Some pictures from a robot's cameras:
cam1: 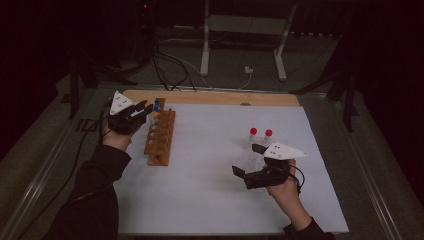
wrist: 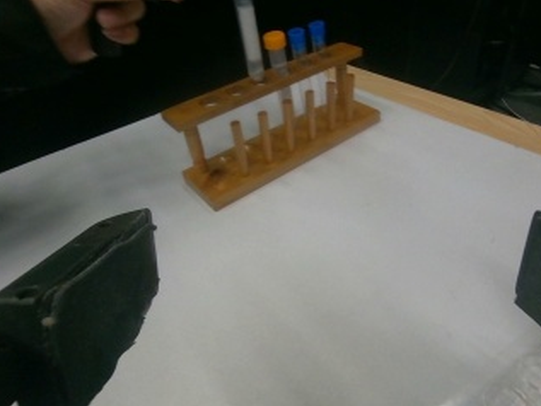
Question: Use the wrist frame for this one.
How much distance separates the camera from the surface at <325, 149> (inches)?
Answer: 16.4

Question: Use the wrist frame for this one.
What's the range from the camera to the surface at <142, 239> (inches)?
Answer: 3.3

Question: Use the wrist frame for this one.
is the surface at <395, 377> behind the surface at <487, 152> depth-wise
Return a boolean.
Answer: False

